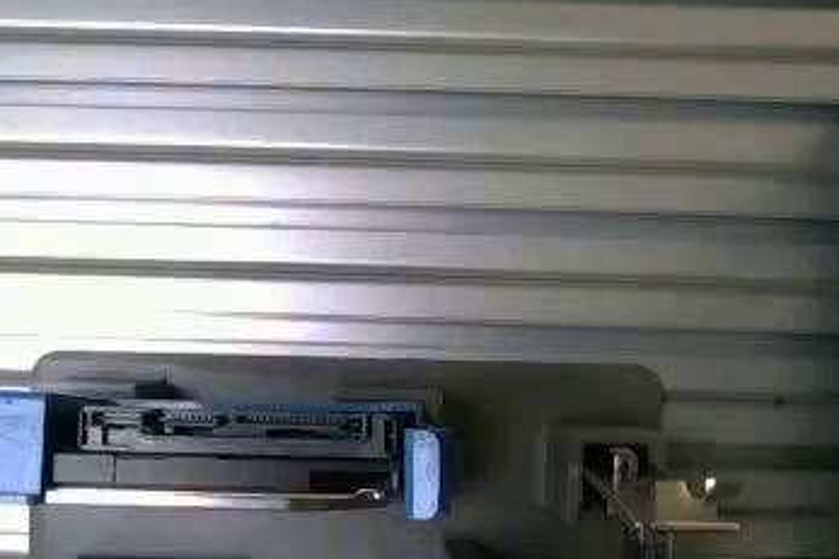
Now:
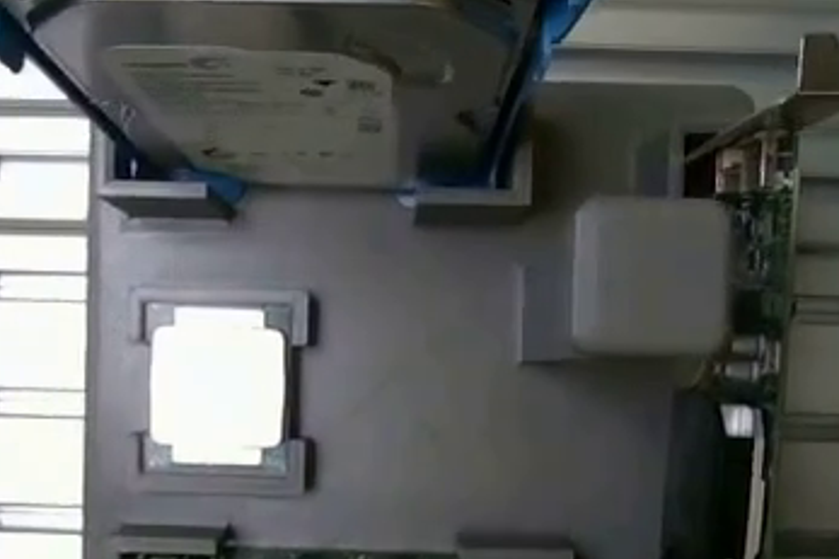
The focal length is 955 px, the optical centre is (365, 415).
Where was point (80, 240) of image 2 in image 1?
[24, 501]
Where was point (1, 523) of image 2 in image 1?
out of view
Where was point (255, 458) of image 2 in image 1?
out of view
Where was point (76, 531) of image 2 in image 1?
out of view
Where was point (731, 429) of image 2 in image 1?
out of view
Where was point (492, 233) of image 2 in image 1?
hidden
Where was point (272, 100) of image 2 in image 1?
hidden
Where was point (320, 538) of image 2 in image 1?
out of view
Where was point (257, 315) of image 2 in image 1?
out of view
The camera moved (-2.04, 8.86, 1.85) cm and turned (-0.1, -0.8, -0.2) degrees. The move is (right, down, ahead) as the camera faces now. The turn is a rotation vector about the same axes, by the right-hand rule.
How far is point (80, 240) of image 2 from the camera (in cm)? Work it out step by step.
In image 1: (24, 501)
Lens distortion: small
Without the rotation = (24, 501) rotated by (0.1, 0.8, 0.2) degrees = (39, 498)
Parallax in y = 498 - 240 = 258 px
Pixels from centre = 498 - 415 = 83 px
Depth = (focal length · move down - pixels from centre · move ahead) / parallax = (955 · 8.86 - 83 · 1.85) / 258 = (8461.3 - 153.55) / 258 = 8307.75 / 258 = 32.2 cm
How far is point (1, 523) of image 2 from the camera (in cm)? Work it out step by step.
In image 1: out of view, so can't triangulate
Depth ≈ 33.1 cm
